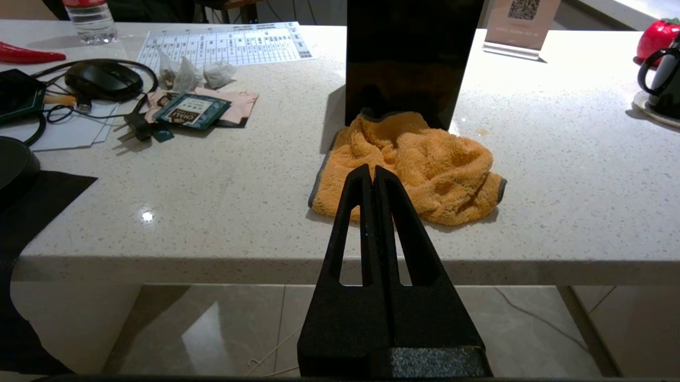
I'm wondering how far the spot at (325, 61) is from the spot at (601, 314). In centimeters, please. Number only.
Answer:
105.9
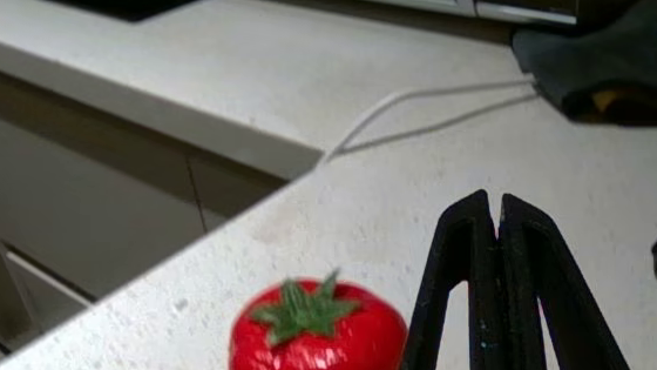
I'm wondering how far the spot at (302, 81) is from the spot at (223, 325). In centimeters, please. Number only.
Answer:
30.9
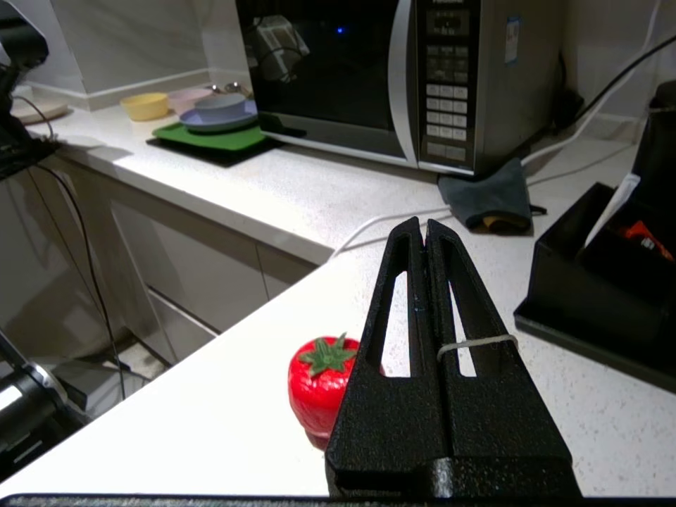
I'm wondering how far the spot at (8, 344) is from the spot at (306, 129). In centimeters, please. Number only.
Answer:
76.7
